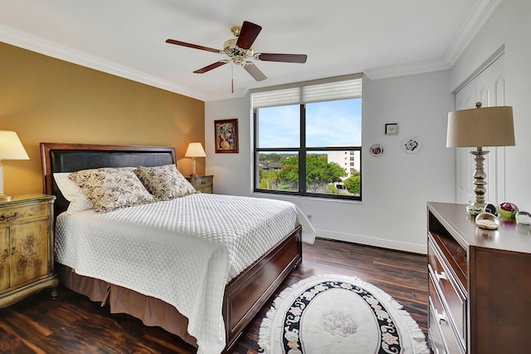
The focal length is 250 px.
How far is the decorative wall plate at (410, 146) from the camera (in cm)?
326.0
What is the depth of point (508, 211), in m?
1.27
